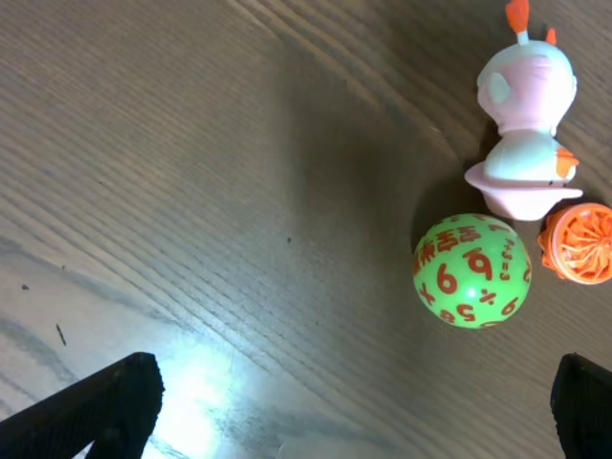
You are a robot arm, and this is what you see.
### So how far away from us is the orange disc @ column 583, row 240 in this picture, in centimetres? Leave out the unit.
26.1

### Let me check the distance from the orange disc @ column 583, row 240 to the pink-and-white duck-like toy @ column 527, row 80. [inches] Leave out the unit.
4.2

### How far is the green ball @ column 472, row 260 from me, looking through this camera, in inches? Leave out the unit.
8.3

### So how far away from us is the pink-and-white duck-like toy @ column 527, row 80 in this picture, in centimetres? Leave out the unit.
23.4

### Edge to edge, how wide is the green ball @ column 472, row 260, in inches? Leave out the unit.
2.4

